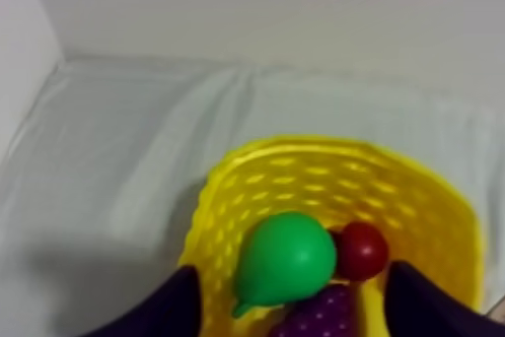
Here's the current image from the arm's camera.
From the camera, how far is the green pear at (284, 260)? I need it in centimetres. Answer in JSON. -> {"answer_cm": 28.9}
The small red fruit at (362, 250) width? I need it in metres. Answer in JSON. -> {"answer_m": 0.043}
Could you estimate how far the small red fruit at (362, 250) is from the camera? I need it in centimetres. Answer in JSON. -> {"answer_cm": 31.0}
